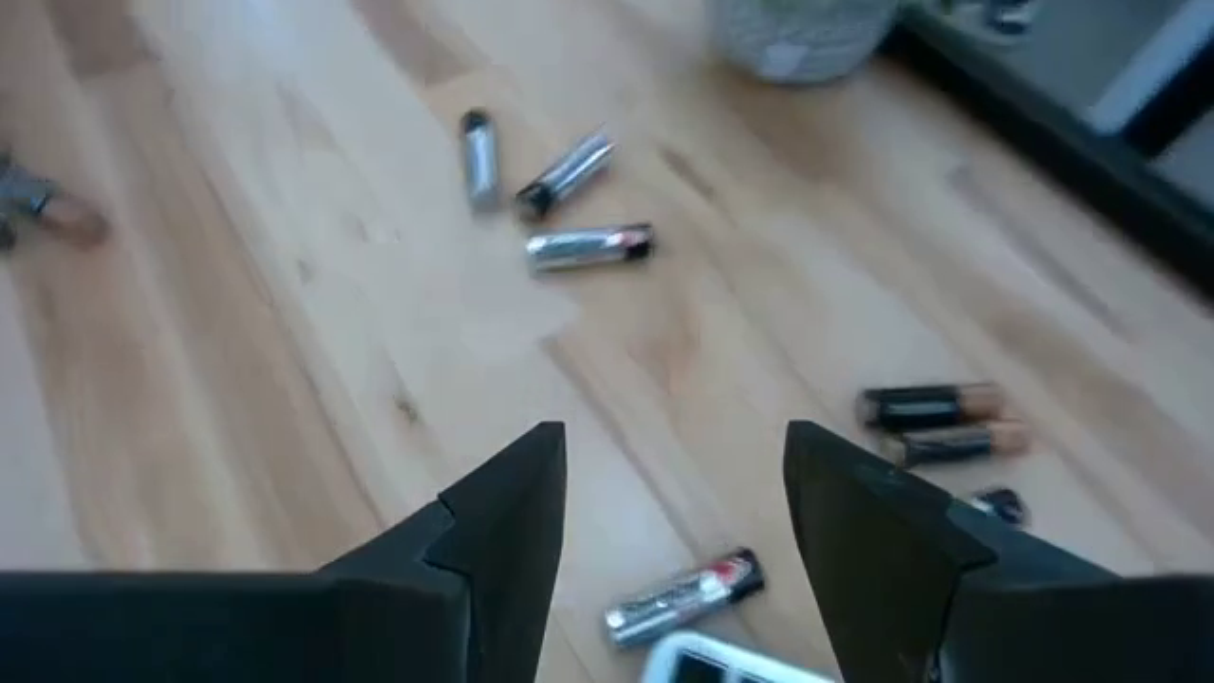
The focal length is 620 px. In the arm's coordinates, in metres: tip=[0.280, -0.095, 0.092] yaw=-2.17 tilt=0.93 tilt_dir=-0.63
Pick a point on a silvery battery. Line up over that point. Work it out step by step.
Silvery battery: at (683, 592)
Going straight down, the gripper lands at: (639, 568)
Gap right in the picture ~ 0.014 m
Gap up in the picture ~ -0.008 m
Picture right, in the arm's axes = (cos(yaw), sin(yaw)) = (cos(-2.17), sin(-2.17)) = (-0.564, -0.826)
Picture up, in the arm's axes = (-sin(yaw), cos(yaw)) = (0.826, -0.564)
Move = gap right * picture right + gap up * picture up = 0.014 * (-0.564, -0.826) + (-0.008) * (0.826, -0.564) = (-0.015, -0.007) m
Target = tip + move = (0.280, -0.095) + (-0.015, -0.007) = (0.265, -0.102) m
Length of the move = sqrt((-0.015)**2 + (-0.007)**2) = 0.017 m
Lined up to begin with (within 0.02 m)? 0.017 < 0.02, so yes
